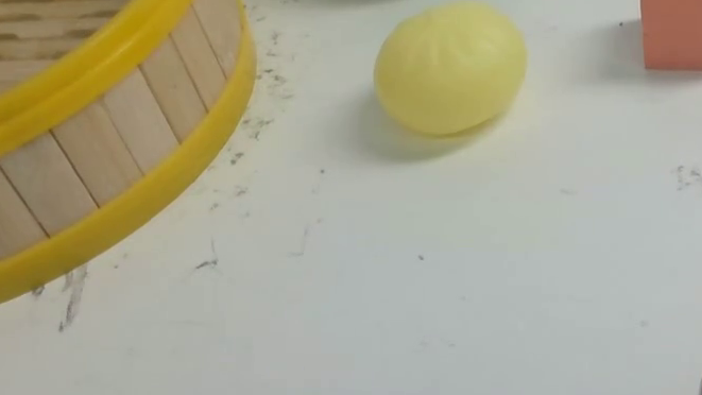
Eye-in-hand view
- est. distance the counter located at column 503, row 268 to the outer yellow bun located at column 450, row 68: 7 centimeters
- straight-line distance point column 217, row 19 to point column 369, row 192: 9 centimeters
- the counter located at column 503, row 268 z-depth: 28 centimeters
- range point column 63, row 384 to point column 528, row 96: 18 centimeters
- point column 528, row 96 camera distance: 33 centimeters
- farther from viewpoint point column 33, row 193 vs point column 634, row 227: Point column 33, row 193
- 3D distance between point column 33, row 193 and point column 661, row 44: 21 centimeters
